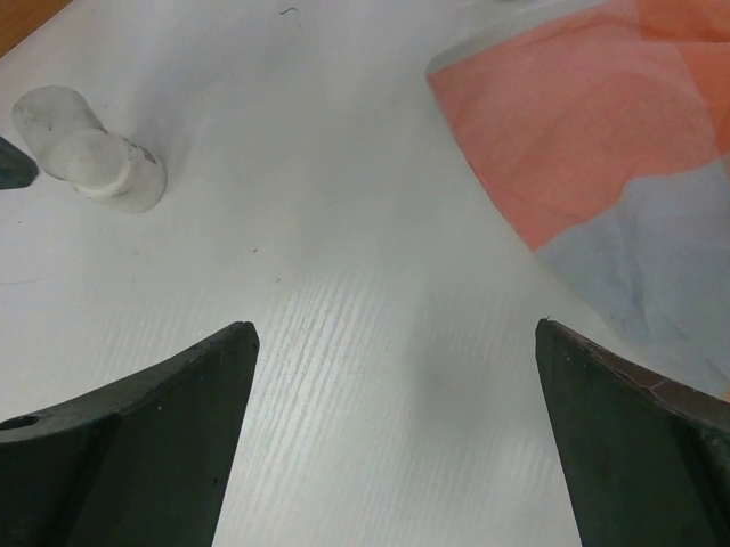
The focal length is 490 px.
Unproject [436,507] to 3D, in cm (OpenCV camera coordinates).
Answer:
(3.3, 10.9, 22.6)

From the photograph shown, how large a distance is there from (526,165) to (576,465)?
0.153 meters

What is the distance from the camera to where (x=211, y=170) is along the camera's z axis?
0.276m

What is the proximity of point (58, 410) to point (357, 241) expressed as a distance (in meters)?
0.177

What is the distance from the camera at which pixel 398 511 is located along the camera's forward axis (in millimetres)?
230

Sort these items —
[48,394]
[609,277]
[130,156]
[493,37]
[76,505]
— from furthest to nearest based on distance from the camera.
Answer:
[48,394] → [130,156] → [493,37] → [609,277] → [76,505]

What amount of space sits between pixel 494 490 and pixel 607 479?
0.457 ft

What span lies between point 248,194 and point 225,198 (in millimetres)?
13

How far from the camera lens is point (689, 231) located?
0.183m

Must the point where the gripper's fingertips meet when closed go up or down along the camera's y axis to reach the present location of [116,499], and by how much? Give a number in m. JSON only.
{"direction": "down", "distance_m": 0.018}

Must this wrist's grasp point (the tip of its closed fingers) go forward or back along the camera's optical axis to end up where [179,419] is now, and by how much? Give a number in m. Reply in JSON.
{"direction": "back", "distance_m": 0.048}

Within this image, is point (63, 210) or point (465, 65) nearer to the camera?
point (465, 65)

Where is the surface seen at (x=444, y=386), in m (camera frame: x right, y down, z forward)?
(0.038, 0.054, 0.233)

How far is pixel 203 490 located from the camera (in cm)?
11.3

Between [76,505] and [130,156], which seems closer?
[76,505]

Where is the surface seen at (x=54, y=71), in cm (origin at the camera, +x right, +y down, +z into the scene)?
(-18.6, -12.2, 30.8)

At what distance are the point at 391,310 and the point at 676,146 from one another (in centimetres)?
14.8

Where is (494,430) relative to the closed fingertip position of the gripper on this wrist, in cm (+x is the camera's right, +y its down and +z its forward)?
(5.1, 5.6, 7.6)

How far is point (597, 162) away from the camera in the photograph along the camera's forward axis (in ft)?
0.722

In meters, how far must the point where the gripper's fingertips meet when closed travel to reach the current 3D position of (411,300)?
0.094

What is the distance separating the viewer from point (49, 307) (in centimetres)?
28.7

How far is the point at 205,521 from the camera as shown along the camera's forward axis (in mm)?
114

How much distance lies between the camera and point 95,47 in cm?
30.4

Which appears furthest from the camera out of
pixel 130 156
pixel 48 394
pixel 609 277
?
pixel 48 394

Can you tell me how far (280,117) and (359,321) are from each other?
11.9 cm

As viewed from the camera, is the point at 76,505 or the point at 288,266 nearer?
the point at 76,505

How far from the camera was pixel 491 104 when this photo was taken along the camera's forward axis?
23.2 cm
